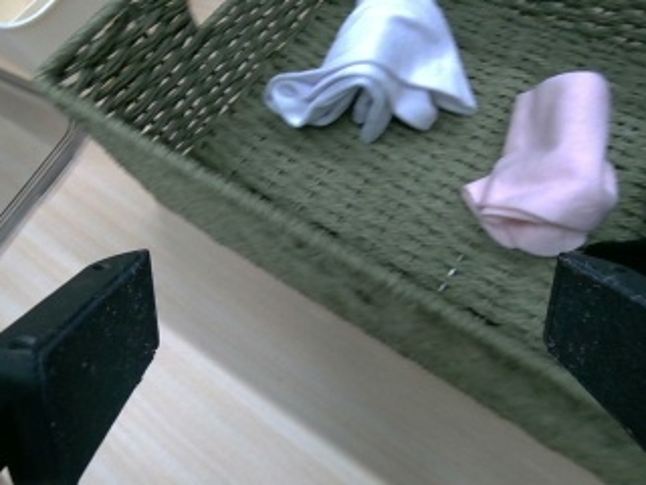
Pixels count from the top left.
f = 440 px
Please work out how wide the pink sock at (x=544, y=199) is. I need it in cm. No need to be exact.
7 centimeters.
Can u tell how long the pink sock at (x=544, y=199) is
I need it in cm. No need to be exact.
10 centimeters.
